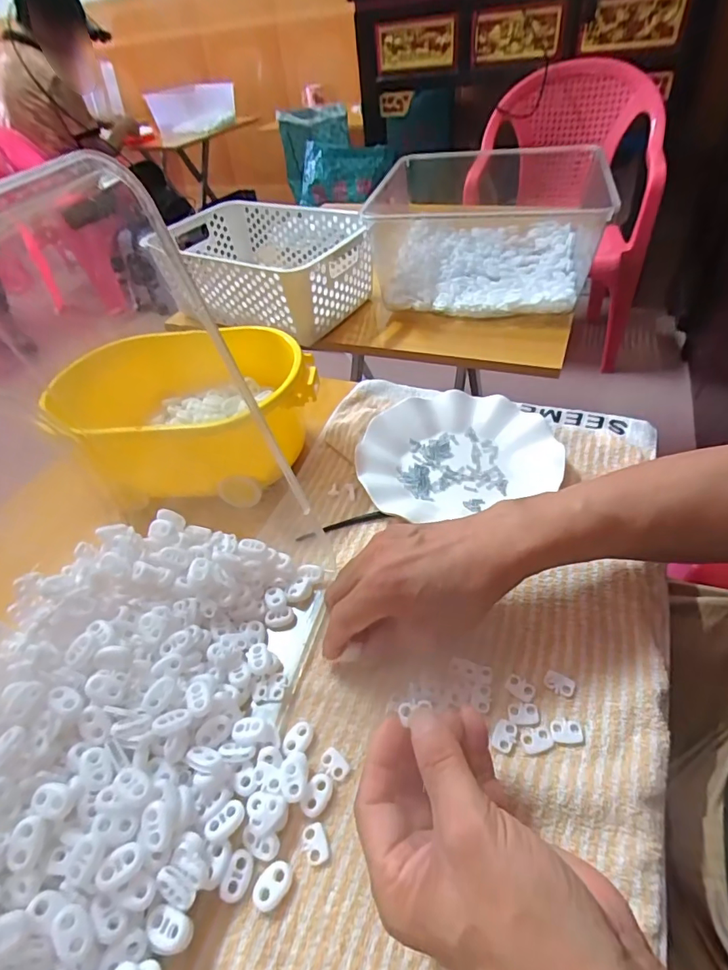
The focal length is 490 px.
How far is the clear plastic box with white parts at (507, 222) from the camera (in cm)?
71.7
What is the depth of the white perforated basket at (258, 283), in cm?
72.0
